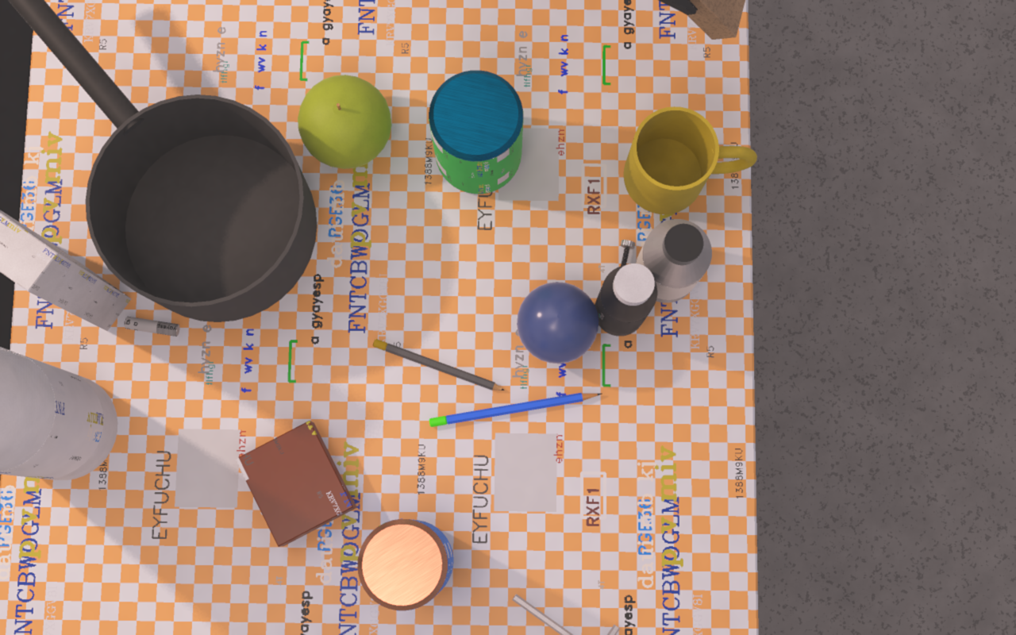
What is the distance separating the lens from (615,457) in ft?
3.602

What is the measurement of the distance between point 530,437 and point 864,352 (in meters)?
0.916

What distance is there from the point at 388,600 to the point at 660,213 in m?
0.402

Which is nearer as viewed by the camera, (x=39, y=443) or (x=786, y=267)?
(x=39, y=443)

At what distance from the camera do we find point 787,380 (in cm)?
186.9

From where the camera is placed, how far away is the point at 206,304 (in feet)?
3.349

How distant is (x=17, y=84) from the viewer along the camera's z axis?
5.505ft

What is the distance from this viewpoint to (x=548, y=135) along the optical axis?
3.744 feet

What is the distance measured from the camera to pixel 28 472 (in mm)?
982

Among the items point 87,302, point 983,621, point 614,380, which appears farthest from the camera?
point 983,621

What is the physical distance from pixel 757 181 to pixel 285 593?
1081 millimetres

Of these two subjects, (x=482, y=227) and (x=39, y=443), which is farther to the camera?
(x=482, y=227)

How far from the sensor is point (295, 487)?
3.495ft

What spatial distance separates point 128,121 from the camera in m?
1.043

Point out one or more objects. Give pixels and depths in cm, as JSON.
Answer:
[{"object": "pencil", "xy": [510, 409], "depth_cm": 109.7}]

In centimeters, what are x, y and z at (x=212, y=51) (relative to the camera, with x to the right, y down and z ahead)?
(-25.7, -23.1, 115.2)

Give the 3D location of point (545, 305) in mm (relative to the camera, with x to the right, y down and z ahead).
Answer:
(30, -9, 1053)

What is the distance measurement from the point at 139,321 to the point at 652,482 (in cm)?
44.7
